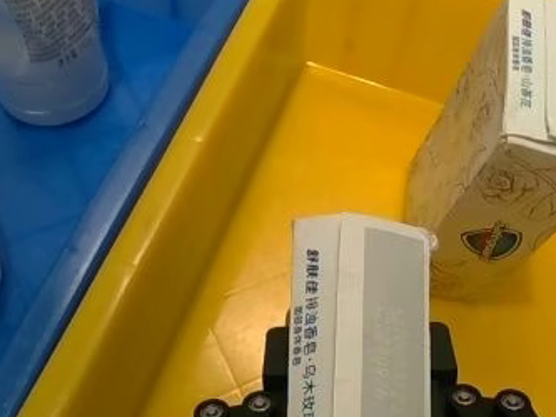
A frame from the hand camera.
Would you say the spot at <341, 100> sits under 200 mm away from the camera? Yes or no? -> no
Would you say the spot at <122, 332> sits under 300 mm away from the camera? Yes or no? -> yes
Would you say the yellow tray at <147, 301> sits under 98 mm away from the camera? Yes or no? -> no
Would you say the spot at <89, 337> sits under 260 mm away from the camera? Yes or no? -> yes
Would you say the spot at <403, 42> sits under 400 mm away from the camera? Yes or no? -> yes
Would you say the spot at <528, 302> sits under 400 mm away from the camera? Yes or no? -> yes
